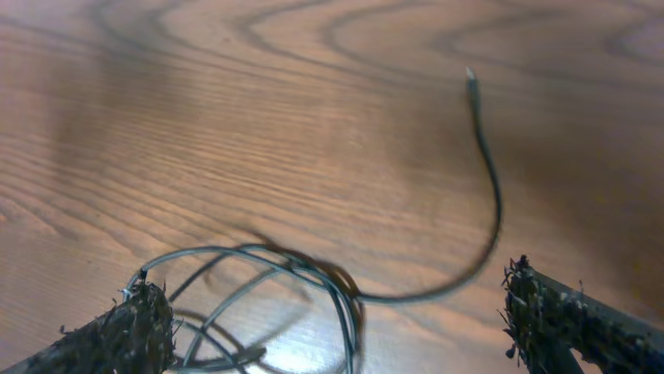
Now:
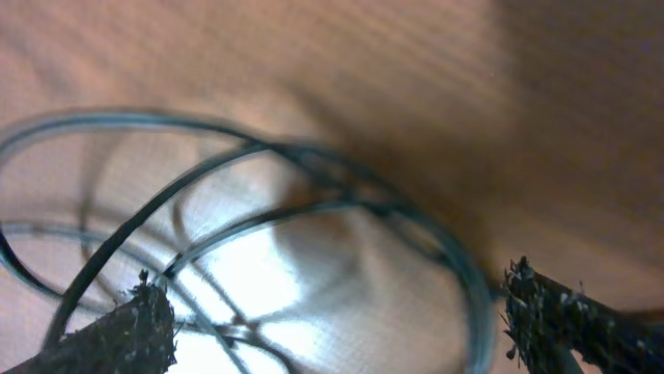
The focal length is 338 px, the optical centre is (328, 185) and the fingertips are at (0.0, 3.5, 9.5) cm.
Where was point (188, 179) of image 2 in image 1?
[197, 273]
